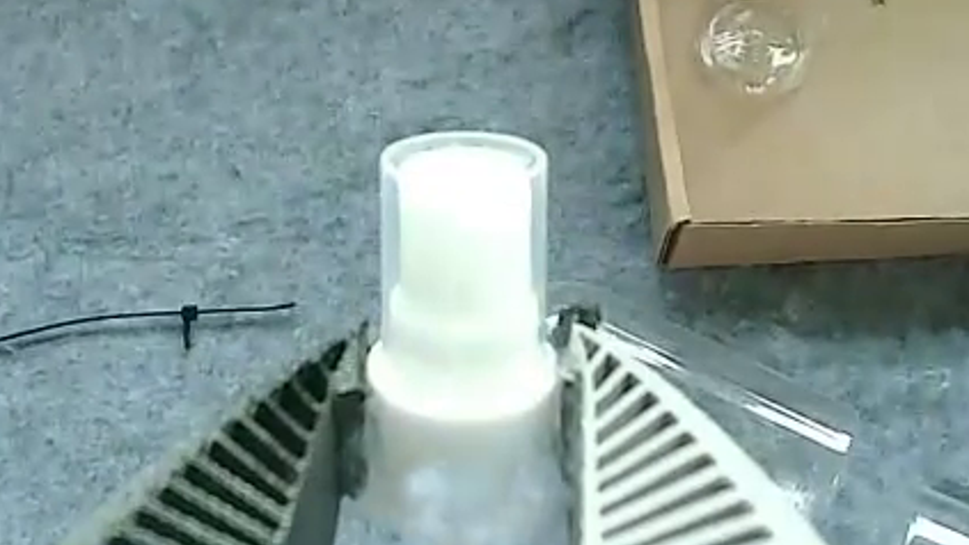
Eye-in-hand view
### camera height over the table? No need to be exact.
32 centimetres.

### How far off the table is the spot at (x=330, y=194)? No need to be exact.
0 centimetres.

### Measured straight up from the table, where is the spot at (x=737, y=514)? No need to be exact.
21 centimetres.

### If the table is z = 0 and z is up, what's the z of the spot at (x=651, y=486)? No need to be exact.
21 centimetres.

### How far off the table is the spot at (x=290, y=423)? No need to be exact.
20 centimetres.

